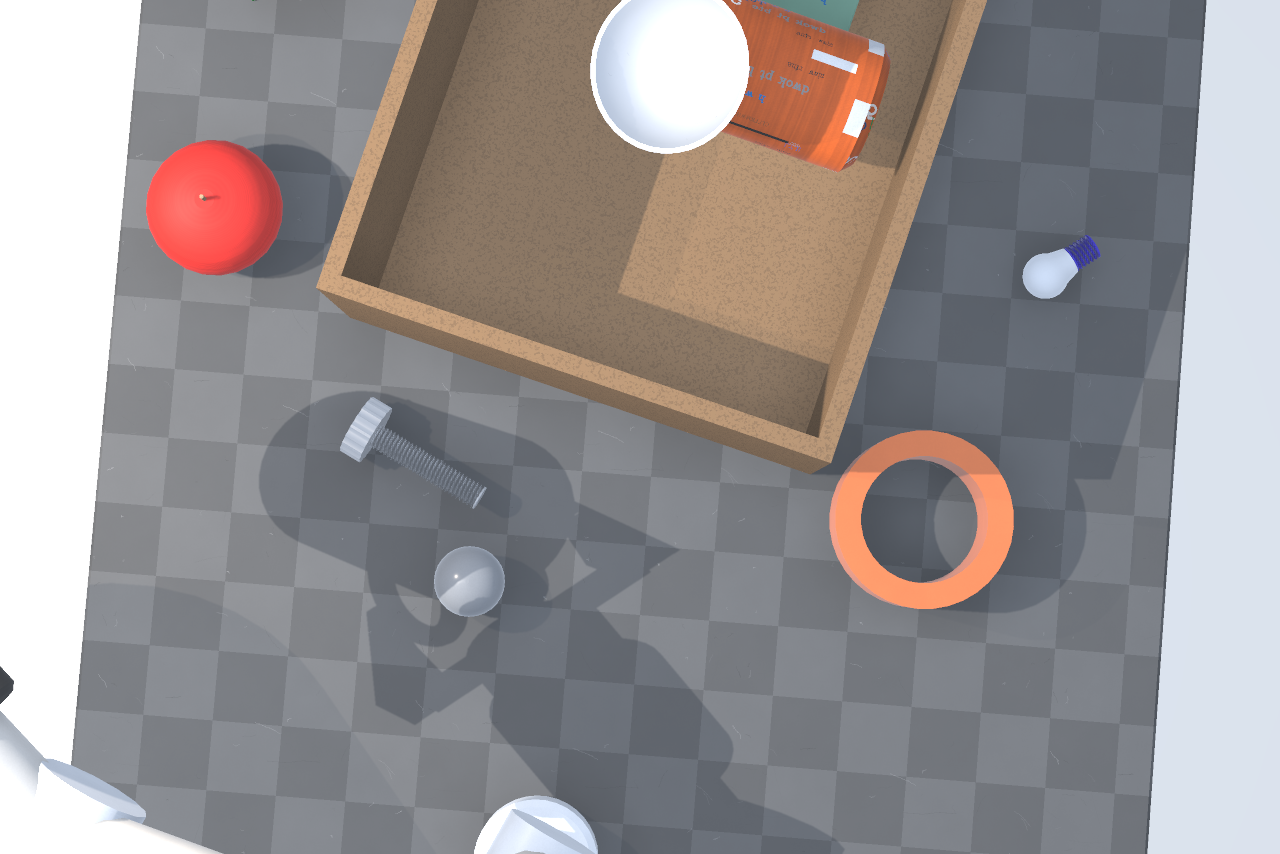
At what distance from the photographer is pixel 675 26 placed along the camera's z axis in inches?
57.88

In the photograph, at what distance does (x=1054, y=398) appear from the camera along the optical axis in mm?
1590

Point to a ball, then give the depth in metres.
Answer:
[469, 581], 1.540 metres

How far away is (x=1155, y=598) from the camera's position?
1583 mm

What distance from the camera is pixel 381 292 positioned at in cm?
142.2

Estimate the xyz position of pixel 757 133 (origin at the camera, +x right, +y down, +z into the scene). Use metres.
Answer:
(0.069, -0.171, 1.504)

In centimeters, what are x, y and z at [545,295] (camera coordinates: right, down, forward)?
(-5.8, -8.1, 159.0)

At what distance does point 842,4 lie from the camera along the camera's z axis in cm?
153.2

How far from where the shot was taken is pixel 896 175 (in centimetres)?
154.8

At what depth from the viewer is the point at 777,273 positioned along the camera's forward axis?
5.219 feet

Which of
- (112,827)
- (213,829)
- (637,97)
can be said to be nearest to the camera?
(112,827)

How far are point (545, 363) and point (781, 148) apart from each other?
20.9cm

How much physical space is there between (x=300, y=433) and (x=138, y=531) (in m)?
0.116

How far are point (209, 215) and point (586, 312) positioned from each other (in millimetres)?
238

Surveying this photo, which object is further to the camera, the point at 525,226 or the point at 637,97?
the point at 525,226

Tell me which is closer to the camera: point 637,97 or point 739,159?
point 637,97

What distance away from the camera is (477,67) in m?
1.598

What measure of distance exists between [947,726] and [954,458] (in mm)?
169
